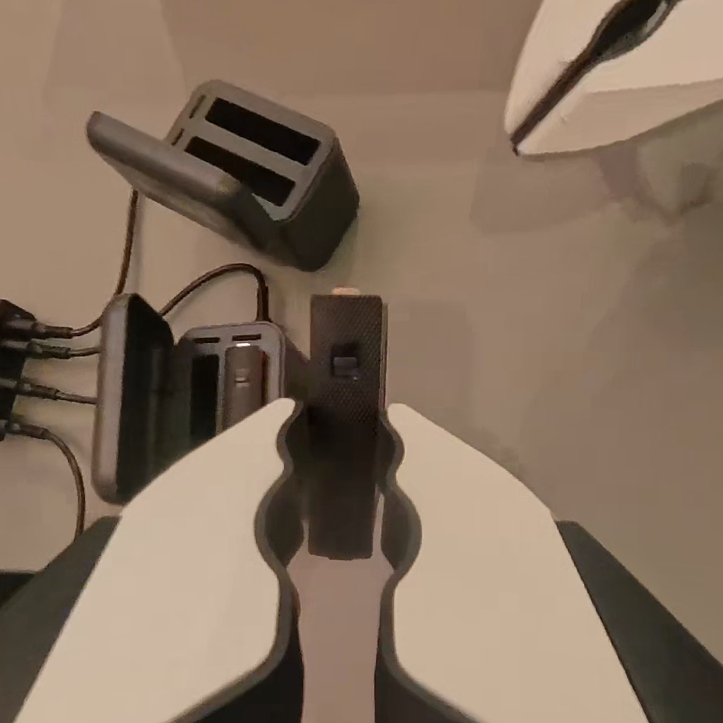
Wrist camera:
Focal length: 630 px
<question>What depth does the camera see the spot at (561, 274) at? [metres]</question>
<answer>0.287 meters</answer>
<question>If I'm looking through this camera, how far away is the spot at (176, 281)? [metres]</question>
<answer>0.328 meters</answer>
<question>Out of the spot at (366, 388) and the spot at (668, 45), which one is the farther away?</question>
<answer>the spot at (668, 45)</answer>
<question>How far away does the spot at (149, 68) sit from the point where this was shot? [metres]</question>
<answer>0.372 meters</answer>
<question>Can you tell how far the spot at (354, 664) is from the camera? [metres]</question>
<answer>0.251 meters</answer>
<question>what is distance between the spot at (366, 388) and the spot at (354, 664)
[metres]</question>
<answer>0.173 meters</answer>
